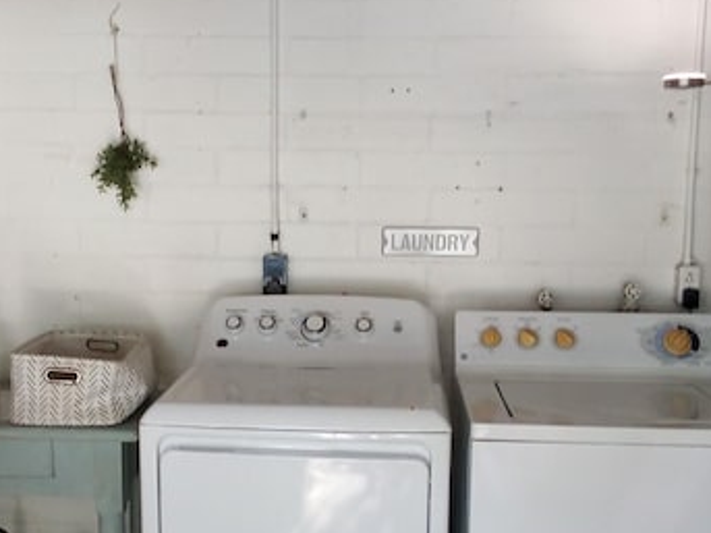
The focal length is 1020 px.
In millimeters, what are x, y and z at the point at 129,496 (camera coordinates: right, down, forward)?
(-575, 584, 2527)

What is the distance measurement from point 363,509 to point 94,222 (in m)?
1.25

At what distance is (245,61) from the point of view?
2853 millimetres

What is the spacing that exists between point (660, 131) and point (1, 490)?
197 cm

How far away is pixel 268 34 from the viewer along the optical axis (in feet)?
9.34

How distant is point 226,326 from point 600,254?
105 cm

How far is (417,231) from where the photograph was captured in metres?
2.87

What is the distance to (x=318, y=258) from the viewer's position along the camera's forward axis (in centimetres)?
289

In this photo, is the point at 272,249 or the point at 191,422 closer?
the point at 191,422

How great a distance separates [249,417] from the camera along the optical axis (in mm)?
2160

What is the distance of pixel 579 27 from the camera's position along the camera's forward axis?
2.83m

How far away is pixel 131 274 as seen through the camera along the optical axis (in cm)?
291

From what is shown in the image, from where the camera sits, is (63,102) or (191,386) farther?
(63,102)

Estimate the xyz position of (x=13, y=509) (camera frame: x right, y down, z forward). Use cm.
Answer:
(-103, 73, 295)

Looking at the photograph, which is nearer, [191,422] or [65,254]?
[191,422]

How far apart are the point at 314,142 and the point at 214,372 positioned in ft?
2.36

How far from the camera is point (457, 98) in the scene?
112 inches

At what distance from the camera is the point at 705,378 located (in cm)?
266

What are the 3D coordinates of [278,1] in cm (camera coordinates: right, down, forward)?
(-21, -72, 284)

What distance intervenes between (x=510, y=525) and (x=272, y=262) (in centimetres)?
105

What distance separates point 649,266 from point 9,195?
1816mm
